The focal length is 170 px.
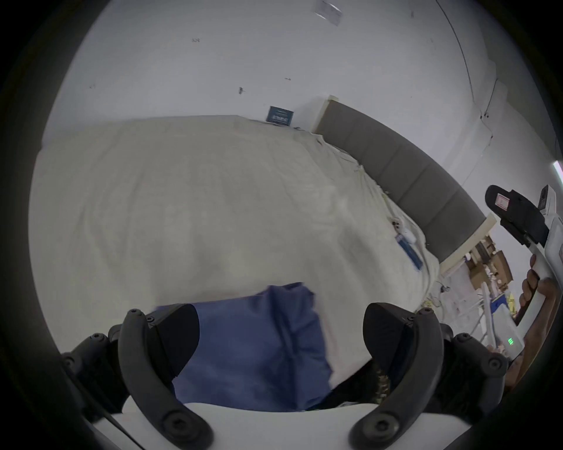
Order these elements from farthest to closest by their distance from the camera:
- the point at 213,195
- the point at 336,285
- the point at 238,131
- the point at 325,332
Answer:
the point at 238,131
the point at 213,195
the point at 336,285
the point at 325,332

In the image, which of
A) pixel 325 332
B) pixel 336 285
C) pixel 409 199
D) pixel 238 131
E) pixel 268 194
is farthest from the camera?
pixel 238 131

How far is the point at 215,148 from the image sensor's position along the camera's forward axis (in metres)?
0.488

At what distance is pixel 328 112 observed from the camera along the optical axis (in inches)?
36.88

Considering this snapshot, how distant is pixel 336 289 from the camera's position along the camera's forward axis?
30.0 cm

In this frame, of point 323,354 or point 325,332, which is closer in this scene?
point 323,354

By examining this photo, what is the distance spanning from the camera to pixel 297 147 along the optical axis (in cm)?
70.2

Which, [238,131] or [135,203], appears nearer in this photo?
[135,203]

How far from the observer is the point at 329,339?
0.230 metres

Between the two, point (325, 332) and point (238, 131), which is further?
point (238, 131)

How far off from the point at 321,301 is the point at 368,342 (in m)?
0.213

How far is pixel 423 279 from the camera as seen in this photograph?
42.0 cm

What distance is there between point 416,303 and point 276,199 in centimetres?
50.9

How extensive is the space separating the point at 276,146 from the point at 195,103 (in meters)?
0.625

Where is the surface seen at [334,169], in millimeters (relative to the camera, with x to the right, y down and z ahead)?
(224, -238, 662)

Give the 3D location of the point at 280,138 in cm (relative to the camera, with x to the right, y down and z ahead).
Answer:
(-0.7, -41.7, 72.9)

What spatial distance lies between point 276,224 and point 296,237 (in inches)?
2.05

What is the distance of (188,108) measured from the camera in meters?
0.720

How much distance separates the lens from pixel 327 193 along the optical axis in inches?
20.24

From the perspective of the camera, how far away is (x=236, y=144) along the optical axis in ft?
1.812

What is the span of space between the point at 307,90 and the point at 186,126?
0.842m

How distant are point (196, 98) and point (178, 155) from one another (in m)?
0.633

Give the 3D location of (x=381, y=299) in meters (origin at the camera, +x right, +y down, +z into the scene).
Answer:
(0.231, 0.172, 0.318)
